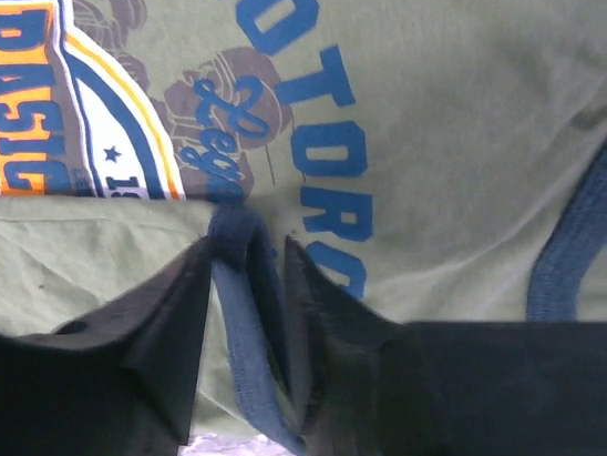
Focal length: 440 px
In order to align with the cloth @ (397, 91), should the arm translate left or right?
Right.
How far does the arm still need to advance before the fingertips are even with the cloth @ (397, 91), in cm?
4 cm.
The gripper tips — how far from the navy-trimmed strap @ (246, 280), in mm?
17 mm.
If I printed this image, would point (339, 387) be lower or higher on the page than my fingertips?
Lower.
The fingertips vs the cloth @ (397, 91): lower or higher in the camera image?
Lower.
